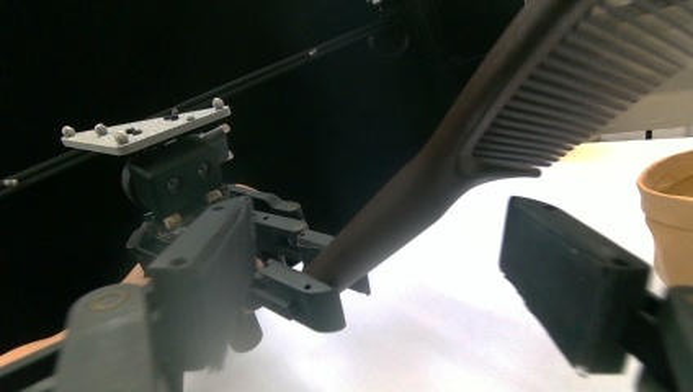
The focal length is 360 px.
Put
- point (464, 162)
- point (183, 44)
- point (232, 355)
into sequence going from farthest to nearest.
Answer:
point (183, 44) → point (232, 355) → point (464, 162)

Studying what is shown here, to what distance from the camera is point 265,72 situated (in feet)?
3.94

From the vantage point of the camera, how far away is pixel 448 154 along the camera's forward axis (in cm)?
9.6

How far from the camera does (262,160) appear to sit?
3.993 ft

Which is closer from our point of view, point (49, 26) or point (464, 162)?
point (464, 162)

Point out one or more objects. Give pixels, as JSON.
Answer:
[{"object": "comb", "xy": [489, 123]}]

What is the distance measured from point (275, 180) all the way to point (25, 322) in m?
0.77

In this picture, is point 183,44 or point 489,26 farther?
point 489,26

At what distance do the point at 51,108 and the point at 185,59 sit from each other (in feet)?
1.22

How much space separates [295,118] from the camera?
1265mm

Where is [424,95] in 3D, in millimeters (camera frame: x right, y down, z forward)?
(340, -434, 1542)

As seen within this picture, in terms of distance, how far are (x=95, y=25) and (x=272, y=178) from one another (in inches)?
25.50

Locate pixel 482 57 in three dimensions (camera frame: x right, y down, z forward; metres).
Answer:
(0.519, -0.521, 1.340)

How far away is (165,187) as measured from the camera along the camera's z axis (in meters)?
0.18

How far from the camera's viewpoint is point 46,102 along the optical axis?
91.3 centimetres

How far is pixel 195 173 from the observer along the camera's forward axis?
0.20m

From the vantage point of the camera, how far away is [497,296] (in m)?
0.28

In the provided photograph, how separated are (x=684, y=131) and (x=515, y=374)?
163.2 centimetres
